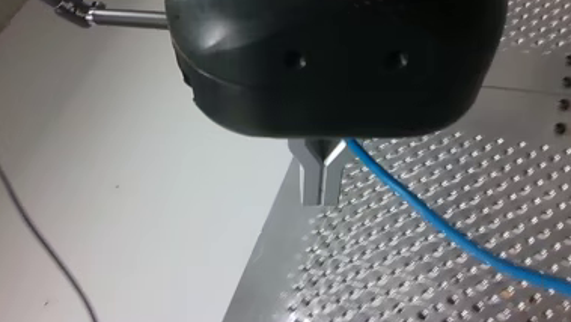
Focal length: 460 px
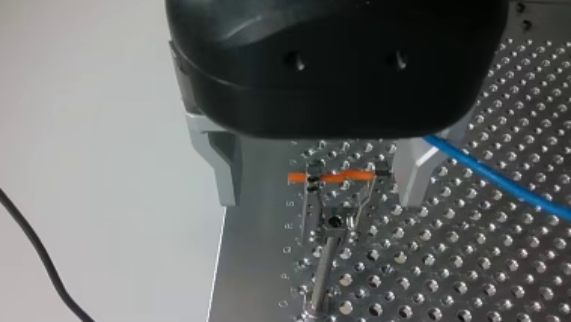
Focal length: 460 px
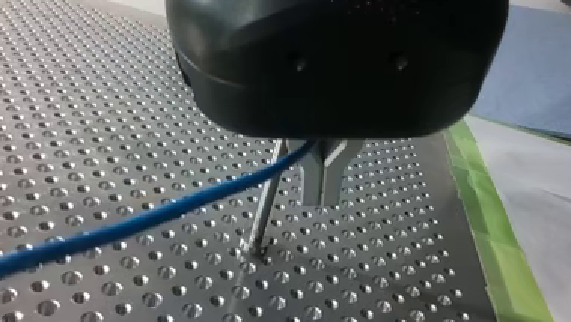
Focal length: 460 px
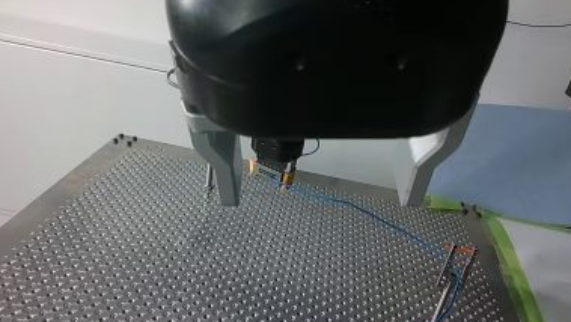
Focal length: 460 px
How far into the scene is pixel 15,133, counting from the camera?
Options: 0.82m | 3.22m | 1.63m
1.63m

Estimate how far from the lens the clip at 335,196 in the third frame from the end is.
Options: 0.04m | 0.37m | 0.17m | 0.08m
0.37m

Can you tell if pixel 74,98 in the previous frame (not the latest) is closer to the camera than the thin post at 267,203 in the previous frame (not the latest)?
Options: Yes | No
No

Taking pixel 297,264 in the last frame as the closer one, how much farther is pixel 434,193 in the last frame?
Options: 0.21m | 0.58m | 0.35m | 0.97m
0.35m

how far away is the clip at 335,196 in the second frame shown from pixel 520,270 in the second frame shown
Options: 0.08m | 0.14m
0.14m

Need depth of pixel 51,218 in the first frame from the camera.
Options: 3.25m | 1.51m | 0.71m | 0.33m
1.51m

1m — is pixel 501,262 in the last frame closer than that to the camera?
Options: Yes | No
Yes

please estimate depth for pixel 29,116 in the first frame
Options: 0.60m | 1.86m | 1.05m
1.86m

